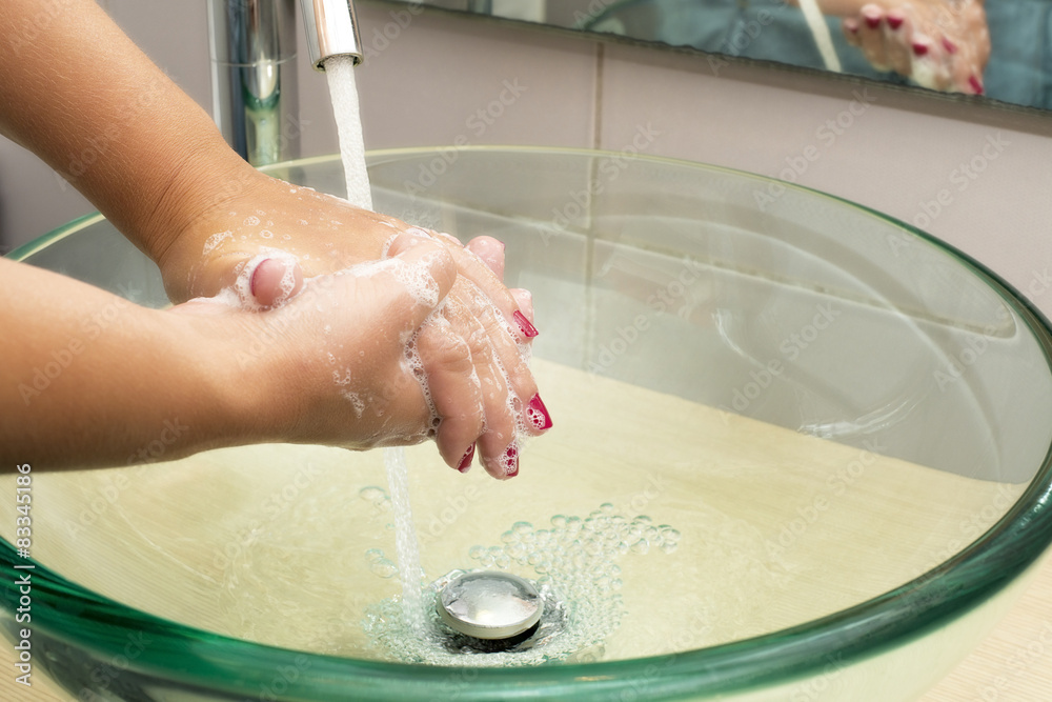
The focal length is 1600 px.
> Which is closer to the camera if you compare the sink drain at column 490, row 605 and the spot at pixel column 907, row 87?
The sink drain at column 490, row 605.
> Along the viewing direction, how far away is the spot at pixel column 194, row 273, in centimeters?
88 centimeters.
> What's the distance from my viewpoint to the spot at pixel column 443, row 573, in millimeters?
976 millimeters.
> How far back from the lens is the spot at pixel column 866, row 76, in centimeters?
114 centimeters.
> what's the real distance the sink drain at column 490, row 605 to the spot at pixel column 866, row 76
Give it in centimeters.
48 centimeters.
